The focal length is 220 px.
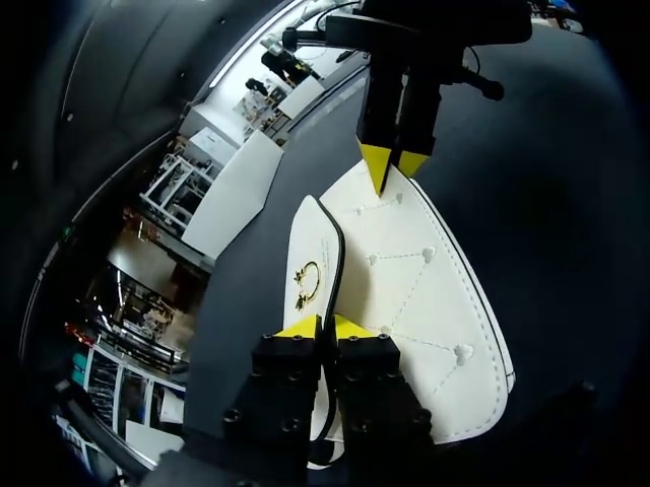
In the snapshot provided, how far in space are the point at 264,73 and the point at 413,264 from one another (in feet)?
18.06

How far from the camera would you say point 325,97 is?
102.2 cm

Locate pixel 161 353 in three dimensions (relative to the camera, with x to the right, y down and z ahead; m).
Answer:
(-1.719, 1.183, 1.550)

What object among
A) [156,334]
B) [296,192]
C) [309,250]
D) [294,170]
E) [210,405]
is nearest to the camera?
[309,250]

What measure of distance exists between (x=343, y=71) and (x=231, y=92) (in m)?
4.27

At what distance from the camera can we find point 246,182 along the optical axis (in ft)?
1.77

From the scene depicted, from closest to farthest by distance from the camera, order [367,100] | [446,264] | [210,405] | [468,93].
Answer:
[446,264]
[367,100]
[468,93]
[210,405]

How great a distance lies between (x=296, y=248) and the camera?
18.1cm

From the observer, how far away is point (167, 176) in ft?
9.57

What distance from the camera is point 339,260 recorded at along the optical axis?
0.12 m

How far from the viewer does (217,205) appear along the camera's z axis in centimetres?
52.4

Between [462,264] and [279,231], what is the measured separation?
34.1cm

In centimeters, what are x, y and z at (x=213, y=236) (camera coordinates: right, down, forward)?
(-34.3, -1.5, 60.5)

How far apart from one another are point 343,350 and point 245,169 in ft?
1.94

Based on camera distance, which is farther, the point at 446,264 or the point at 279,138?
the point at 279,138

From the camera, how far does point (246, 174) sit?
1.816ft

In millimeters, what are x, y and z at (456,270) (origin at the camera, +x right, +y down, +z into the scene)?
(57, 12, 80)

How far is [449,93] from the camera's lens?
0.779 ft

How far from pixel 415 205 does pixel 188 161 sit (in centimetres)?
484.0

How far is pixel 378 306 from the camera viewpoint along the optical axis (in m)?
0.11

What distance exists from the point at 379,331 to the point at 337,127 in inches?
20.56

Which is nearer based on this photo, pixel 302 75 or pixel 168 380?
pixel 168 380

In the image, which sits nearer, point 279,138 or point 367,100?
point 367,100
